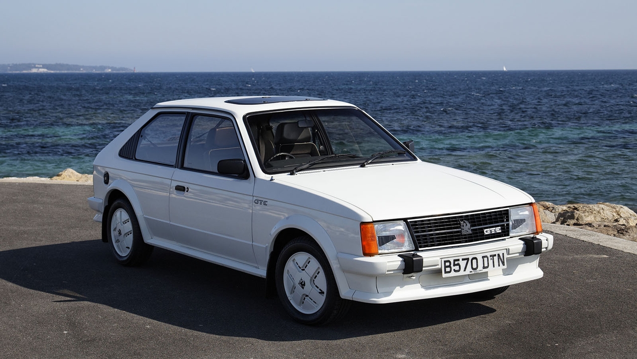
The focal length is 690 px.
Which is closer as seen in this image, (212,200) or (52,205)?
(212,200)

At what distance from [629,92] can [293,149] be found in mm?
78696

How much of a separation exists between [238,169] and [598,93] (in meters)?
74.4

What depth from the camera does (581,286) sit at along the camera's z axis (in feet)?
20.0

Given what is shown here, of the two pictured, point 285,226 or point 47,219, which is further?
point 47,219

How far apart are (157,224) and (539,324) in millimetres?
3567

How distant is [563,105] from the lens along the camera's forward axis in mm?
54250

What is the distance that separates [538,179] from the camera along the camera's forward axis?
19.7m

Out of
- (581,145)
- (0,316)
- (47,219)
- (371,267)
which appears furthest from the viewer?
(581,145)

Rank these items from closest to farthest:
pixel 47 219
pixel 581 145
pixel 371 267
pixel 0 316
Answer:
pixel 371 267 < pixel 0 316 < pixel 47 219 < pixel 581 145

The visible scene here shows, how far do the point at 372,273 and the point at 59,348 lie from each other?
2.20 meters

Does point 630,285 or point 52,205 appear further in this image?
point 52,205

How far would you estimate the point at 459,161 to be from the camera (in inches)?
943

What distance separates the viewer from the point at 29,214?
32.4 feet

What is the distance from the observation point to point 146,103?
63.6 m

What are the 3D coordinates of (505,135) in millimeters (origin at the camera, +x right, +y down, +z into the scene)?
(8761, -2059, 32031)

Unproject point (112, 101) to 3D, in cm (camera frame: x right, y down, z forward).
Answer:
(-2021, -763, 6712)

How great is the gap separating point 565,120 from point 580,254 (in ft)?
114

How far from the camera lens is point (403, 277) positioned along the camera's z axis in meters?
4.70

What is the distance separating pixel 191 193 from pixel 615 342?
358 cm

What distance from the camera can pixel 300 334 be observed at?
4949 millimetres

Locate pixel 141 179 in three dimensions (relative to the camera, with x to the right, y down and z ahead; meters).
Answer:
(-1.73, 0.00, 6.71)

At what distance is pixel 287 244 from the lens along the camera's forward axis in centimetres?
520
